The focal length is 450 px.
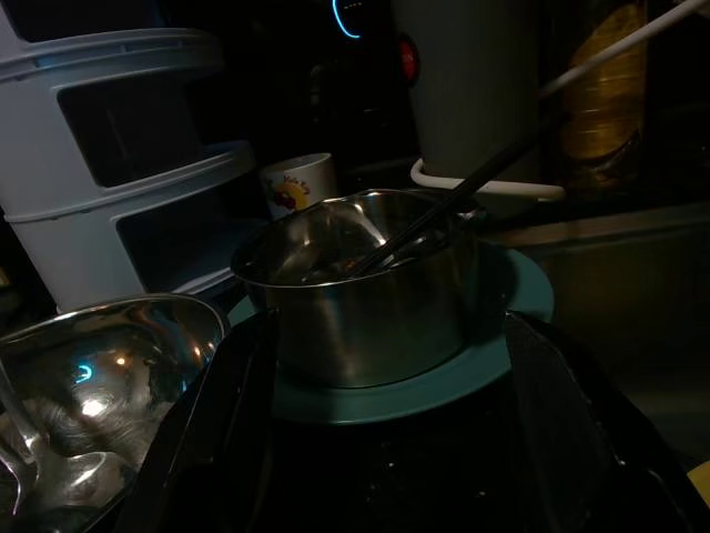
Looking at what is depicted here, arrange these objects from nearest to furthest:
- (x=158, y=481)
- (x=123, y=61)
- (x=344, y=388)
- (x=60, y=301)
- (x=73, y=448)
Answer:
1. (x=158, y=481)
2. (x=73, y=448)
3. (x=344, y=388)
4. (x=123, y=61)
5. (x=60, y=301)

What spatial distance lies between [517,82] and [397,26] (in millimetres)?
119

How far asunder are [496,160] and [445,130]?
0.148m

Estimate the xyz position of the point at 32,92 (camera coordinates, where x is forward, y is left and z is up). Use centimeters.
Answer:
(32.1, 23.0, 11.7)

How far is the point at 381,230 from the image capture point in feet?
1.064

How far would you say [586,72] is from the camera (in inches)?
16.15

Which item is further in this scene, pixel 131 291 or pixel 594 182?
pixel 594 182

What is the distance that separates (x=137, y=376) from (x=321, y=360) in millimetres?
88

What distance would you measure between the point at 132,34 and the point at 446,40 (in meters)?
0.246

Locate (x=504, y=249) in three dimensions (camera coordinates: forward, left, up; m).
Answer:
(0.318, -0.107, 0.006)

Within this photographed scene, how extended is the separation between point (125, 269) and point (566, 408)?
375 millimetres

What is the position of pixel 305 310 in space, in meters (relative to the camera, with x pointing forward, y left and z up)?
(0.218, 0.023, -0.026)

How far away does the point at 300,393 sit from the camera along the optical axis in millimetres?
238

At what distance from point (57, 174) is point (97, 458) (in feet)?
0.817

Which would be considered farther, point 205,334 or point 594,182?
point 594,182

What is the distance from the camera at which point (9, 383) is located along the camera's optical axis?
7.79 inches

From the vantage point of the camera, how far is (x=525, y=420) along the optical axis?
0.091 metres

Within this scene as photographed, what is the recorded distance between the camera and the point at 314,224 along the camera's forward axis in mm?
327

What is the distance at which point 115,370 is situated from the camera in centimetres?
21.2

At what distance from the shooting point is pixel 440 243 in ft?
0.734

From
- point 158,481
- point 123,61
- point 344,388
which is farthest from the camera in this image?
point 123,61

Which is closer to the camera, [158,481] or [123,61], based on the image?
[158,481]

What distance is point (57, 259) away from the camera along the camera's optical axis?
379mm
